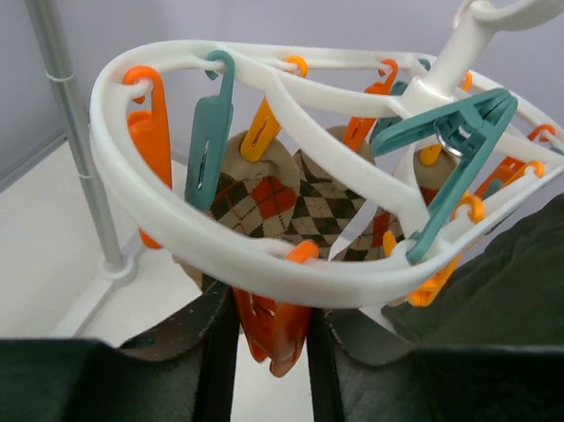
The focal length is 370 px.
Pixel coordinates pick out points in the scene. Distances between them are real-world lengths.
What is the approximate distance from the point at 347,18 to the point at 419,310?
421mm

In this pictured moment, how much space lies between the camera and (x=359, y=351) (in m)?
0.069

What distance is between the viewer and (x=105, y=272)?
582 millimetres

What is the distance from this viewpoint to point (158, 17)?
0.599m

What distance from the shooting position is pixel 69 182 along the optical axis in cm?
70.3

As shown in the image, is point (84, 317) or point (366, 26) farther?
point (84, 317)

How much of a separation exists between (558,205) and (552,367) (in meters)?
0.405

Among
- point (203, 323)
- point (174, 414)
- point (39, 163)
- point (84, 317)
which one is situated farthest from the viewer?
point (39, 163)

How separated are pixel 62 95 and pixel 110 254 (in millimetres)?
296

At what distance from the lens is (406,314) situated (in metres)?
0.572

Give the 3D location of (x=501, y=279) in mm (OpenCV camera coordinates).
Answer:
(239, 74, 399)

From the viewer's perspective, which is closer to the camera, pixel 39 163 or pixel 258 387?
pixel 258 387

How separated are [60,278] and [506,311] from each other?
2.064 feet

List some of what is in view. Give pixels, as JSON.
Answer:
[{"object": "white hanger", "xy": [111, 140]}, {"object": "orange peg", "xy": [272, 335]}]

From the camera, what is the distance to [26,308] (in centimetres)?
55.0

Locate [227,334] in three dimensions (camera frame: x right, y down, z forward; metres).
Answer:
(-0.014, 0.032, 0.094)

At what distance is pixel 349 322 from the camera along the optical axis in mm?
89

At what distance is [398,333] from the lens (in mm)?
607
